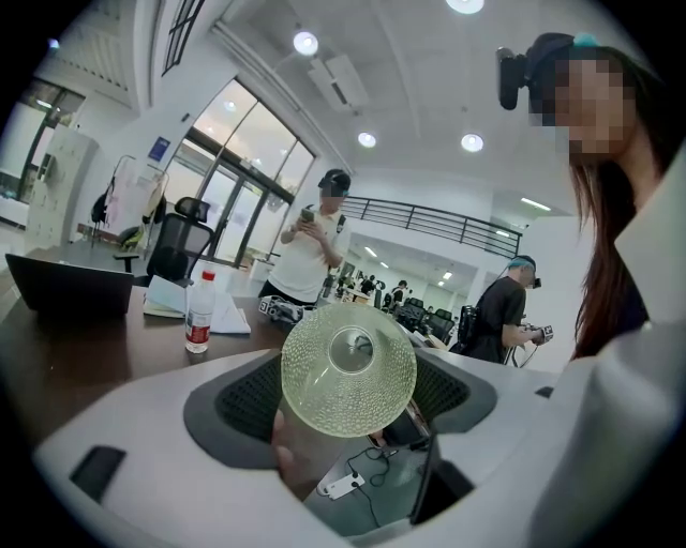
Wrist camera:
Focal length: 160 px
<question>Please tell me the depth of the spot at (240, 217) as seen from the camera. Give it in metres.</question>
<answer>3.67 m</answer>
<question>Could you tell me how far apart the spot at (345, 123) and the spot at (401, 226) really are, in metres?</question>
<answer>3.54 m</answer>
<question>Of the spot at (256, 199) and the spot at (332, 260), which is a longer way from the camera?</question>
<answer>the spot at (256, 199)</answer>
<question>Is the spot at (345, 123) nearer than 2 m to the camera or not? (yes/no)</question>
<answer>no</answer>
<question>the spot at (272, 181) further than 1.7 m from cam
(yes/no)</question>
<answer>yes</answer>
